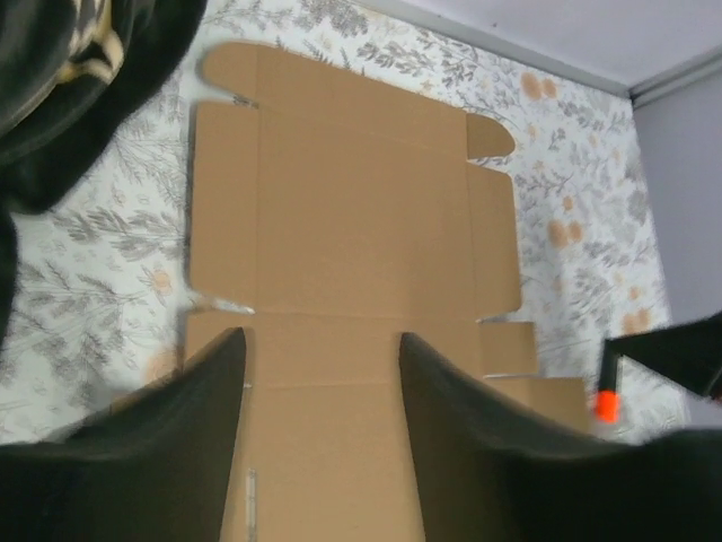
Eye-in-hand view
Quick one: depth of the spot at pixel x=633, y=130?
0.793 m
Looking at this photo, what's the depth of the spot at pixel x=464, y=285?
0.523 m
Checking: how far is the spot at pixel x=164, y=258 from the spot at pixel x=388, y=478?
0.268 m
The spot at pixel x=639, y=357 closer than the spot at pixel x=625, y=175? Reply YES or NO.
YES
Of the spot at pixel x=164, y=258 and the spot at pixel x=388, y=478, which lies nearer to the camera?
the spot at pixel x=164, y=258
